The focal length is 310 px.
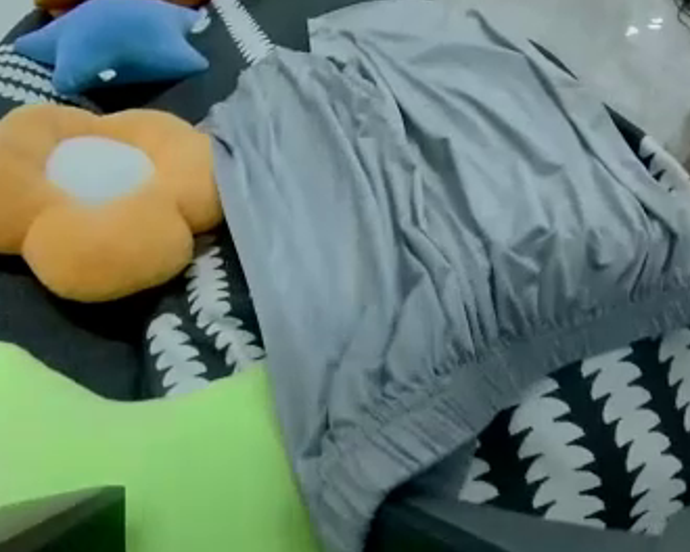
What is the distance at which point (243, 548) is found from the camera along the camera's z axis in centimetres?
10.0

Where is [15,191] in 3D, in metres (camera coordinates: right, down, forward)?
(-0.263, -0.088, 0.173)

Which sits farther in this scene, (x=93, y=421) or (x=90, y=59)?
(x=90, y=59)

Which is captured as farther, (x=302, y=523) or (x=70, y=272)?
(x=70, y=272)

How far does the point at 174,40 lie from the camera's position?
452 mm

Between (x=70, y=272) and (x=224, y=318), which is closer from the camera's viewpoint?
(x=70, y=272)

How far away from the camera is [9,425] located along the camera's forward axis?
9.0cm

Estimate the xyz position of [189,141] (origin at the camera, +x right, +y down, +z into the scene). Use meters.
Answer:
(-0.174, -0.169, 0.341)

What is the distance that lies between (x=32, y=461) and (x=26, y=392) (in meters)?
0.054

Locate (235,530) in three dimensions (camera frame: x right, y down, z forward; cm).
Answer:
(-4.1, 11.0, 10.5)

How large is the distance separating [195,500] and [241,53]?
592 millimetres

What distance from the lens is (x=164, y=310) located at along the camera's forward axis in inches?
10.49

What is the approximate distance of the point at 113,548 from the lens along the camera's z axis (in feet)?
0.155

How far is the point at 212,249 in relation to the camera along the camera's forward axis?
320 millimetres

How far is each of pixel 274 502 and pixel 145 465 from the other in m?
0.065

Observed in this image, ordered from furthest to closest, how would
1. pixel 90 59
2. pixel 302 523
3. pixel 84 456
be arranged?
pixel 90 59 > pixel 302 523 > pixel 84 456

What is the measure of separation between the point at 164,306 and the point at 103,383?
0.315 ft

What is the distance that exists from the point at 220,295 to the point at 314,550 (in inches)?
8.82

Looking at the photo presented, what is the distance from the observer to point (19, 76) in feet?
1.017

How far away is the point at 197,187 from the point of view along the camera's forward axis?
29.9 centimetres

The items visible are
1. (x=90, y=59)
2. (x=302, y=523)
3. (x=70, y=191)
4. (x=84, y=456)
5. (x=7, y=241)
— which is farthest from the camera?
(x=90, y=59)

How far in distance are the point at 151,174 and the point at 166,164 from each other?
22mm

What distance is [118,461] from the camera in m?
0.102
